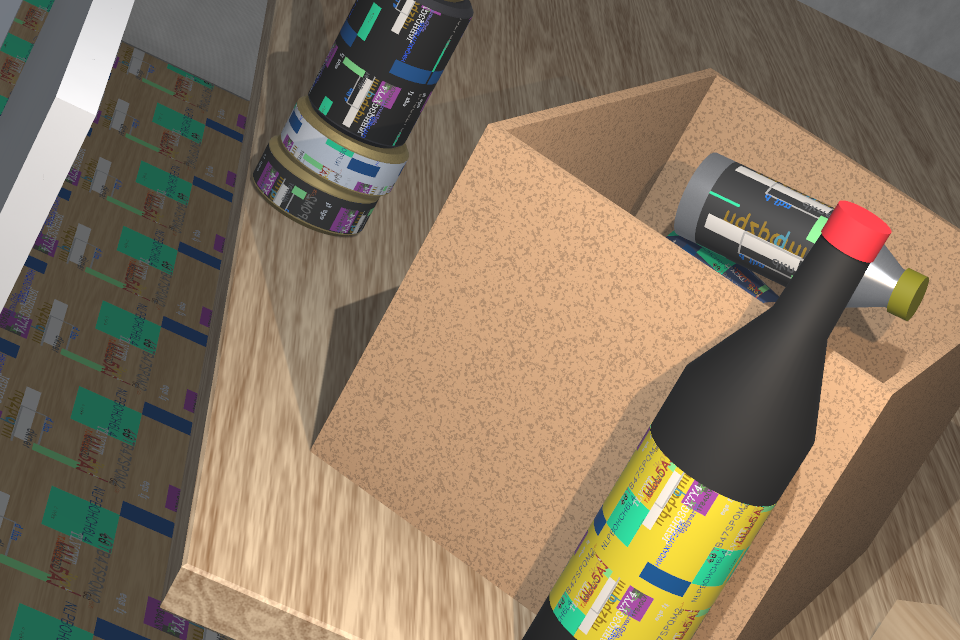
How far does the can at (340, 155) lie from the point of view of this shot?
1.75 meters.
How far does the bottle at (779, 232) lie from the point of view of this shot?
1.60 meters.
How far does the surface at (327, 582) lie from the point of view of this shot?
1.36 meters.
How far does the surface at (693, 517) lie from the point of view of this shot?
1.32 meters.
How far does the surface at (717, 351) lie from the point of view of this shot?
1.32 meters.
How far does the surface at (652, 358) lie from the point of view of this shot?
1.39 meters.
